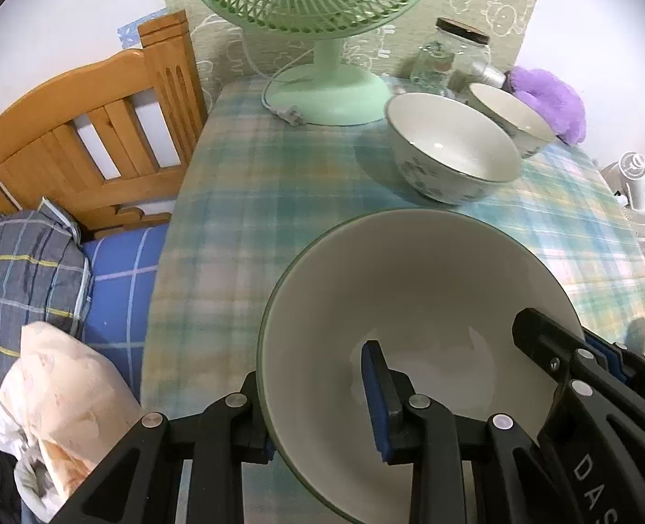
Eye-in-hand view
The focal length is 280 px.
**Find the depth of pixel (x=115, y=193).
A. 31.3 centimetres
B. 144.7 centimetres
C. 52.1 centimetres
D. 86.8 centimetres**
C

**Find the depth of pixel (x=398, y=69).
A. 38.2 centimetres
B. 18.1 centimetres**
A

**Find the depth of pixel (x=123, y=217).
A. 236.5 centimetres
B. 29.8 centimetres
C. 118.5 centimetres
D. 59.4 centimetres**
D

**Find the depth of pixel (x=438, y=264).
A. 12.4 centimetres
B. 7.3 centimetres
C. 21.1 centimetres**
A

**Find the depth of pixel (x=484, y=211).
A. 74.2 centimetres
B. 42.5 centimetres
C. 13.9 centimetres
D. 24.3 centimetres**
D

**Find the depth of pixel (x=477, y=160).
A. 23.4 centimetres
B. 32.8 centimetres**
A

